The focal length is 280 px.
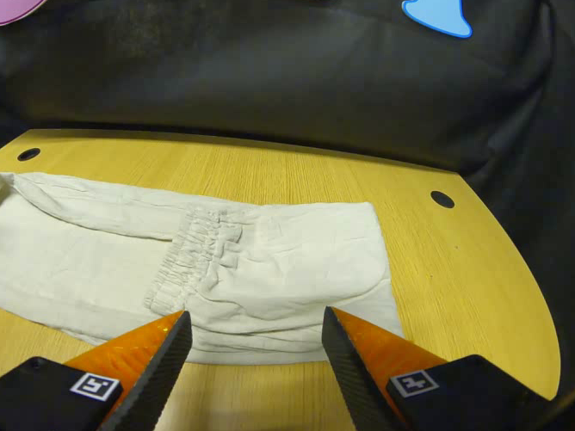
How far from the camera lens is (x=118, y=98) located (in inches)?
16.39

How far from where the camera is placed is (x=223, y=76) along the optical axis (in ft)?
1.379

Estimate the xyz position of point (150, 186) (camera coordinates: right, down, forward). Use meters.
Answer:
(-0.217, -0.052, 0.396)

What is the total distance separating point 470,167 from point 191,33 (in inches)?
29.00

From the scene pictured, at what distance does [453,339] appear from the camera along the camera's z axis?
25.7cm

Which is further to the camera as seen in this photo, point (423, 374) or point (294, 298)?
point (294, 298)

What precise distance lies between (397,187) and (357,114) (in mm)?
180

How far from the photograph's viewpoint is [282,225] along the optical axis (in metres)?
0.328

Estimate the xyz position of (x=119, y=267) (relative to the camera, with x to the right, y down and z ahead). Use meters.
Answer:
(-0.181, 0.068, 0.255)

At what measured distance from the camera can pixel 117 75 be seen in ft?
1.237

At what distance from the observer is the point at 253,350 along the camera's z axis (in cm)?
21.7

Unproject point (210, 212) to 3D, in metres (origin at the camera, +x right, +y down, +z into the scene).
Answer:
(-0.092, -0.004, 0.321)

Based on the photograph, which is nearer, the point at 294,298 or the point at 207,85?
the point at 294,298

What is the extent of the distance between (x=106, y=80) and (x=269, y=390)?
59.9cm

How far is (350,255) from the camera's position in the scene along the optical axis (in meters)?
0.301

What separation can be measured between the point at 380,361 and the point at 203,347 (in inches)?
6.65

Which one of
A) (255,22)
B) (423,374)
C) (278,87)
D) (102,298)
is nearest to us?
(423,374)

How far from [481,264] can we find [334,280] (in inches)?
11.69

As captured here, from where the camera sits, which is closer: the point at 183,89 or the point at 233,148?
the point at 183,89

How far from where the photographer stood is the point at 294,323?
0.219 metres

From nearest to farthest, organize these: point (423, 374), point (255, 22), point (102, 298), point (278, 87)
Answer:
1. point (423, 374)
2. point (102, 298)
3. point (255, 22)
4. point (278, 87)

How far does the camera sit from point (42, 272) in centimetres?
21.3

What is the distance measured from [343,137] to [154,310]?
49.3 centimetres
